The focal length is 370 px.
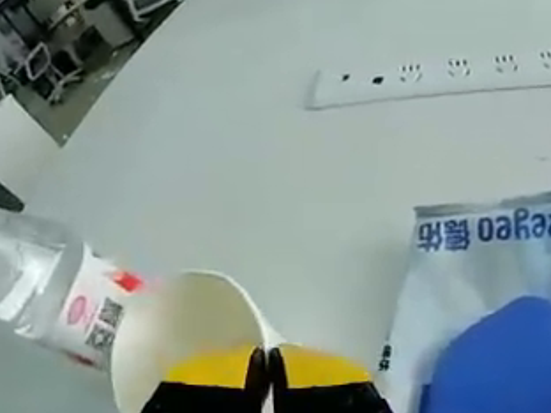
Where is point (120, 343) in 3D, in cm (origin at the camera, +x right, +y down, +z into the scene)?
(-7.2, 6.6, 15.9)

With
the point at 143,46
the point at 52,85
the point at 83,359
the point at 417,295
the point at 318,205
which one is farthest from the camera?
the point at 52,85

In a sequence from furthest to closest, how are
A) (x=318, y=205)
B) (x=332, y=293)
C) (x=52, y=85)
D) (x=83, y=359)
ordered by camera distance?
(x=52, y=85) → (x=318, y=205) → (x=332, y=293) → (x=83, y=359)

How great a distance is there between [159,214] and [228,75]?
0.225 metres

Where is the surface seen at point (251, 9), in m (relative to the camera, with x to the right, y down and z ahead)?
(-0.040, -0.349, 0.597)

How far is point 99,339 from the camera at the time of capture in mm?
161

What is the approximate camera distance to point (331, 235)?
265 mm

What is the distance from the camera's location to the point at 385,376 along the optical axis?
179 mm

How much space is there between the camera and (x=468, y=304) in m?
0.181

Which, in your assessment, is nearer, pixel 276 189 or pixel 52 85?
pixel 276 189

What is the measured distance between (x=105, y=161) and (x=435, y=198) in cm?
43.1

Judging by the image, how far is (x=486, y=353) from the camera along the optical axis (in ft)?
0.530

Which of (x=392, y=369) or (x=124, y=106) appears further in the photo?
(x=124, y=106)

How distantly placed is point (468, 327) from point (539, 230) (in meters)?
0.068

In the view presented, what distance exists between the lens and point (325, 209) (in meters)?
0.280

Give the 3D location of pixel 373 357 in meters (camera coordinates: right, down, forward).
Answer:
(0.057, 0.088, 0.200)

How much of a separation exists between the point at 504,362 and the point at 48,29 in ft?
17.783

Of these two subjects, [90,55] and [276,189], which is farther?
[90,55]

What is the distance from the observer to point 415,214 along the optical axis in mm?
220

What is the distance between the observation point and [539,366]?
143 millimetres

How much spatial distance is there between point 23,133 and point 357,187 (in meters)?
2.135

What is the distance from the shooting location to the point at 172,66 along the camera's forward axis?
58.9cm
